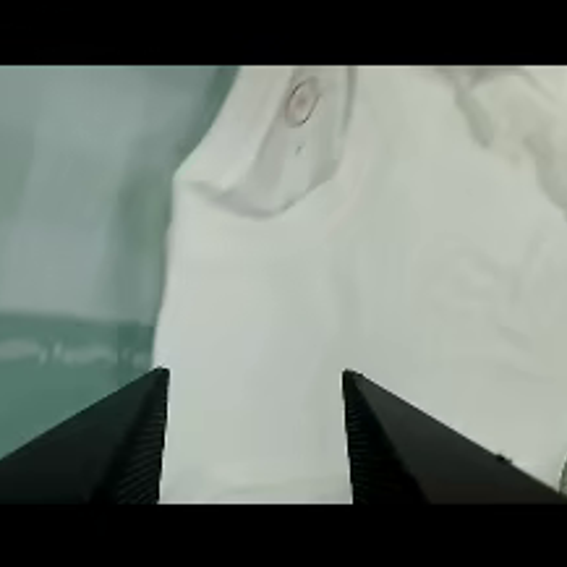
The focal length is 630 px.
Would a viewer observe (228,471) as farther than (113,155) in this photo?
Yes

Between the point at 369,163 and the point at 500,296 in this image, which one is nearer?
the point at 369,163

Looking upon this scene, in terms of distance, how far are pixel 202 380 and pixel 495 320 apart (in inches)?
11.06

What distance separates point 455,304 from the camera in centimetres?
46.5

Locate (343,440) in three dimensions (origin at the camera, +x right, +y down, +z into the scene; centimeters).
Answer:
(4.1, 10.8, 43.0)

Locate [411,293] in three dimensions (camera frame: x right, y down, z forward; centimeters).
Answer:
(8.6, 0.7, 42.5)

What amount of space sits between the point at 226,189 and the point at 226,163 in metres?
0.01

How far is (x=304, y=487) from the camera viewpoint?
0.42m

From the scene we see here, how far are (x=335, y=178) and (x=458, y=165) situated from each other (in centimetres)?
11.3

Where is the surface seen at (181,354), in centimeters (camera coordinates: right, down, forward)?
(-5.1, 3.6, 31.5)

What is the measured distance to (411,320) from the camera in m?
0.43

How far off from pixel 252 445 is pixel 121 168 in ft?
0.61

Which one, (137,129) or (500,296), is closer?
(137,129)

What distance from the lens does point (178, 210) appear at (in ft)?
0.95

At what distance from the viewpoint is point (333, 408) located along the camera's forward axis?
41.1 centimetres

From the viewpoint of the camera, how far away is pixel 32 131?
0.24m

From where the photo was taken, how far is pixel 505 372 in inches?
21.87

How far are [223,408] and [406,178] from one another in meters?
0.18

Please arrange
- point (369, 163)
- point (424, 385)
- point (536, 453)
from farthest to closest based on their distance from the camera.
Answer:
point (536, 453), point (424, 385), point (369, 163)

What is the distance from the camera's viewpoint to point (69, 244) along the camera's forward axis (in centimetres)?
25.9

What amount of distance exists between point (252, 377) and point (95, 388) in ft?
0.31

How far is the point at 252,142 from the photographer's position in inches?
12.05

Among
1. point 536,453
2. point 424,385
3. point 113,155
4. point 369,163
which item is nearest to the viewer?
point 113,155
